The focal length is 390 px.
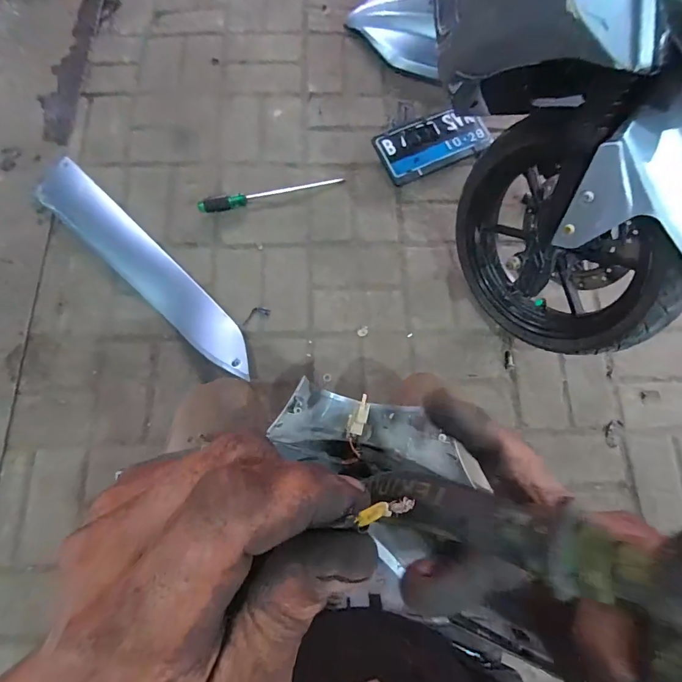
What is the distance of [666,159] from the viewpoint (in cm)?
43.2

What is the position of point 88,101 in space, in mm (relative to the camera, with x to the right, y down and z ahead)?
(-656, -622, 1013)

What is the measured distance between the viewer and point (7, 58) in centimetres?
104.0

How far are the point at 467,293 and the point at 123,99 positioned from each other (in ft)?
3.28

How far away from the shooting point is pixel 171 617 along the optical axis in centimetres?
7.9

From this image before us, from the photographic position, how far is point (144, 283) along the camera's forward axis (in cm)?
84.6

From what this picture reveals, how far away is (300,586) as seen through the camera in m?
0.09

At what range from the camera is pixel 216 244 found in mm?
889

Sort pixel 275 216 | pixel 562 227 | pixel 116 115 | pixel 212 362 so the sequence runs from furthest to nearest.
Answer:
1. pixel 116 115
2. pixel 275 216
3. pixel 212 362
4. pixel 562 227

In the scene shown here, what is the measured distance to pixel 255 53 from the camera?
1028 millimetres

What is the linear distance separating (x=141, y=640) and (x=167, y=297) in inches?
33.23

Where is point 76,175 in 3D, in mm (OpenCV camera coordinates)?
(-631, -393, 929)

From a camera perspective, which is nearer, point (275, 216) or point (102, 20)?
point (275, 216)

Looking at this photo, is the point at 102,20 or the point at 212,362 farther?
the point at 102,20

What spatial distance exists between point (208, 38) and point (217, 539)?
1.35m

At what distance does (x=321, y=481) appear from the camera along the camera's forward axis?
0.10m

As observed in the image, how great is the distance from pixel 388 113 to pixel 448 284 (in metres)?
0.48

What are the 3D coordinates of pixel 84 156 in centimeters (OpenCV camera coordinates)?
(-62.8, -45.1, 95.6)

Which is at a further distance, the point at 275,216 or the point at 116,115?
the point at 116,115

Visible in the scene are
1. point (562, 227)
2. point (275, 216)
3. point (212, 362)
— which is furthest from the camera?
point (275, 216)

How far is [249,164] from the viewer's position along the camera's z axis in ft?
3.09

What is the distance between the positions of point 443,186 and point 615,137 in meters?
0.51

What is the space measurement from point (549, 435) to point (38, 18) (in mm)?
1685
